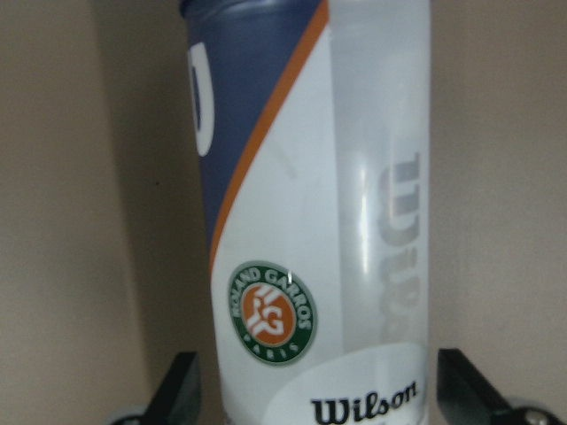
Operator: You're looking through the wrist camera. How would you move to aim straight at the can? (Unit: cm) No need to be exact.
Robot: Move 1 centimeter left and 9 centimeters up to align with the can.
